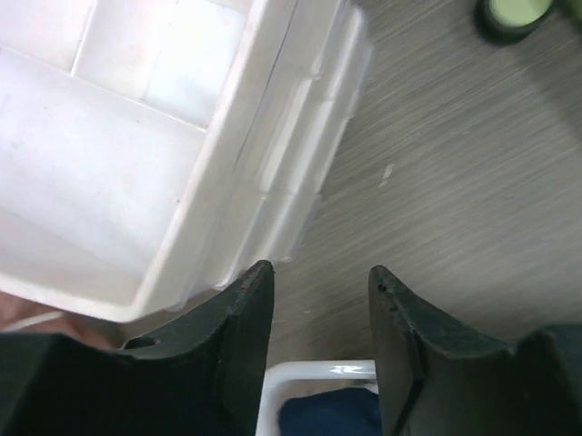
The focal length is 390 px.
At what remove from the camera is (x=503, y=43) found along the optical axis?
337 mm

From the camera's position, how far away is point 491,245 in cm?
34.8

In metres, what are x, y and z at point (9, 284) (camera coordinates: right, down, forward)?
(-0.124, 0.029, 0.183)

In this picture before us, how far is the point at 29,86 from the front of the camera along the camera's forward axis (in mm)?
233

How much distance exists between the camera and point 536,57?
1.082ft

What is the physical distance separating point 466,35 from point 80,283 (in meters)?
0.362

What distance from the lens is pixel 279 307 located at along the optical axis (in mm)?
415

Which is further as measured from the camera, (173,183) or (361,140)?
(361,140)

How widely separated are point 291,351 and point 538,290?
24.8cm

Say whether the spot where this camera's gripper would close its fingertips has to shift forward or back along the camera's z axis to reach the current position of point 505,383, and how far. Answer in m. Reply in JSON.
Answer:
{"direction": "back", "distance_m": 0.109}

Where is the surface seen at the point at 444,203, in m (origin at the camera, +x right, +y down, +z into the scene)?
(0.145, -0.014, 0.360)

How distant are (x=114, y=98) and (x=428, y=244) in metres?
0.285

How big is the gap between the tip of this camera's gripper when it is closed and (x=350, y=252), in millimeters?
246

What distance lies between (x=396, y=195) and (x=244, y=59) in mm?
237

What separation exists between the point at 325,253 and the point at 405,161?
0.396 ft

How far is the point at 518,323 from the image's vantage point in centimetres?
34.2

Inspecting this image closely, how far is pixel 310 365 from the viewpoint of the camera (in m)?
0.298

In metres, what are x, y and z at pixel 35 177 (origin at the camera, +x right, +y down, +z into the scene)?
(-0.147, -0.023, 0.238)

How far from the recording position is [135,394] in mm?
49

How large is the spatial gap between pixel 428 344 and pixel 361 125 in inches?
13.21

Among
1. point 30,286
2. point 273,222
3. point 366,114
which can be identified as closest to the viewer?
point 30,286

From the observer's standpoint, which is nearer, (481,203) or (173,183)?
(173,183)

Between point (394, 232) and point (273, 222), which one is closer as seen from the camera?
point (273, 222)

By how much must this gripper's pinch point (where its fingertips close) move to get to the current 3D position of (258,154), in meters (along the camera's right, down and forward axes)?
(-0.029, -0.056, 0.083)

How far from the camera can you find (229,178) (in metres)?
0.210

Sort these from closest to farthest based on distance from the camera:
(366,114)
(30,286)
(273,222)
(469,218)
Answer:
1. (30,286)
2. (273,222)
3. (469,218)
4. (366,114)

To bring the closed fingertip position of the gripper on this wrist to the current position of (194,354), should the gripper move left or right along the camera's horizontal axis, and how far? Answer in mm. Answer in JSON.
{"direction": "left", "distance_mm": 26}
